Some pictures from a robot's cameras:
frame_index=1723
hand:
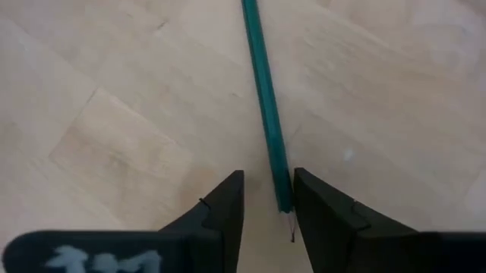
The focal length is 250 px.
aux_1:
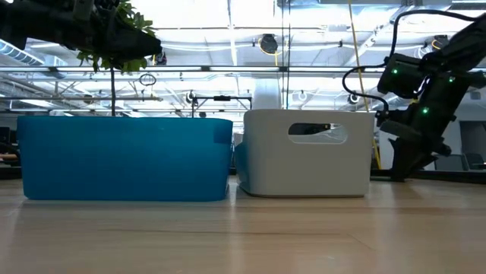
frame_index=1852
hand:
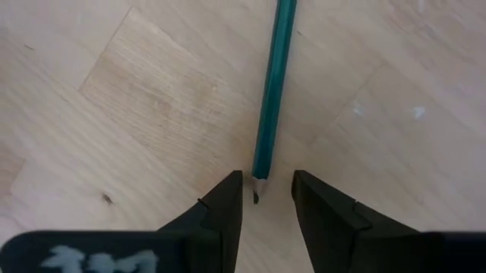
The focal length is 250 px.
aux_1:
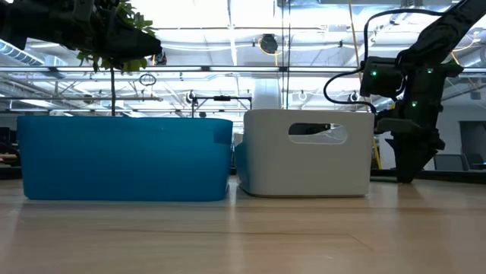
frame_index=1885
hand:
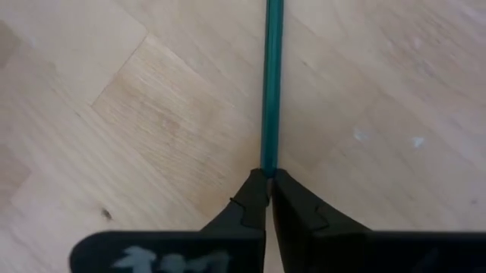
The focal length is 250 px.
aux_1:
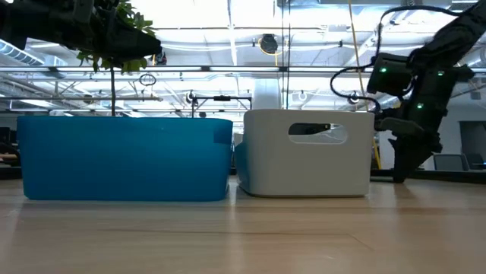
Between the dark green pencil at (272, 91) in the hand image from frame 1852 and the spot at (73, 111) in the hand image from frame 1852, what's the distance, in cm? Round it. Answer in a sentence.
The distance is about 9 centimetres.
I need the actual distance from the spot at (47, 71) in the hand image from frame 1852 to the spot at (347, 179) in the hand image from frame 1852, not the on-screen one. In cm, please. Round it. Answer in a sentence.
The distance is about 14 centimetres.
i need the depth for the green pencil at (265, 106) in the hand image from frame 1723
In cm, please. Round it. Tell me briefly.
About 9 centimetres.
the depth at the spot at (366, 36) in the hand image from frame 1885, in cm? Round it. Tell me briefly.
10 centimetres, roughly.
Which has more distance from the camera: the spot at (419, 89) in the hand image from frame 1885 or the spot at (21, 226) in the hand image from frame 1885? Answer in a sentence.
The spot at (21, 226) in the hand image from frame 1885 sits farther back.
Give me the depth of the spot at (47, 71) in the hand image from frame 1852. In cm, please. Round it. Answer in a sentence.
Its depth is about 11 centimetres.
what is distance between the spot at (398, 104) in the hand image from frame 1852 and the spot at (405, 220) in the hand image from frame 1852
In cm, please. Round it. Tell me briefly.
Just about 5 centimetres.
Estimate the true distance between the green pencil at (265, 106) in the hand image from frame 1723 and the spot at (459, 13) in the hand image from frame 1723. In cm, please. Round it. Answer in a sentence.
It's about 8 centimetres.
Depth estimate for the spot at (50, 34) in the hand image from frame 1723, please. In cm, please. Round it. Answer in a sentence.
I'd say 11 centimetres.
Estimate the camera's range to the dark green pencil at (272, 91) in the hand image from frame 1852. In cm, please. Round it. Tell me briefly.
10 centimetres or so.
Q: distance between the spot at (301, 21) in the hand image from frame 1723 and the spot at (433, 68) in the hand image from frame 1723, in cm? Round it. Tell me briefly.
Just about 5 centimetres.
